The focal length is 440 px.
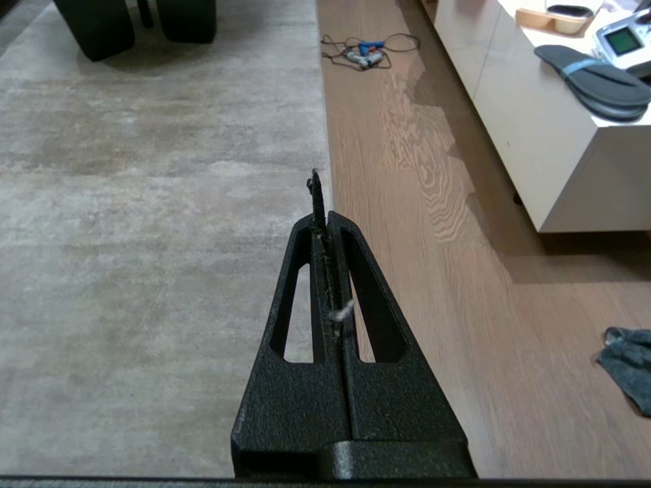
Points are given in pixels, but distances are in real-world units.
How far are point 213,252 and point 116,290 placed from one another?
0.842 feet

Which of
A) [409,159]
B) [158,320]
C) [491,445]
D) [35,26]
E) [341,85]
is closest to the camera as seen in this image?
[491,445]

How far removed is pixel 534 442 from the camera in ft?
2.81

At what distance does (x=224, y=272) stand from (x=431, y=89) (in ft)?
3.59

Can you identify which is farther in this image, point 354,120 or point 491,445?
point 354,120

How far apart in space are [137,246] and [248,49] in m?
1.12

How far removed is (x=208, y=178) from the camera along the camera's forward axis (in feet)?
4.32

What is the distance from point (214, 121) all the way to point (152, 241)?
22.30 inches

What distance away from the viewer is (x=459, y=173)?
1370 mm

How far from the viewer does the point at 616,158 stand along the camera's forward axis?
3.008 ft

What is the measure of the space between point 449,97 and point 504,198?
54.2 cm

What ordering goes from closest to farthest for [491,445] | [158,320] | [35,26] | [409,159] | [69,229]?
1. [491,445]
2. [158,320]
3. [69,229]
4. [409,159]
5. [35,26]

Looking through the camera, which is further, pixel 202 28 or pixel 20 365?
pixel 202 28

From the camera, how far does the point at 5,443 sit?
798 millimetres

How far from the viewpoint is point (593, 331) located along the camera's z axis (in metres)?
1.02

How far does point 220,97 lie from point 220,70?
0.675 feet

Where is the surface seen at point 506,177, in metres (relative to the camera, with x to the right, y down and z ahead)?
(0.533, -0.196, 1.359)

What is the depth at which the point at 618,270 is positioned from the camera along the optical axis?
1.14 meters

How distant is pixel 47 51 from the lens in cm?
184.1

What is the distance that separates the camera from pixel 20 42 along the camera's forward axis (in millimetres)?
1895

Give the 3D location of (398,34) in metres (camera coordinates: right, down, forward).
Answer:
(0.315, -0.922, 1.988)

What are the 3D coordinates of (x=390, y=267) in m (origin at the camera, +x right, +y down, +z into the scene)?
(0.159, 0.062, 1.122)

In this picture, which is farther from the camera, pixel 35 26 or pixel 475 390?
pixel 35 26
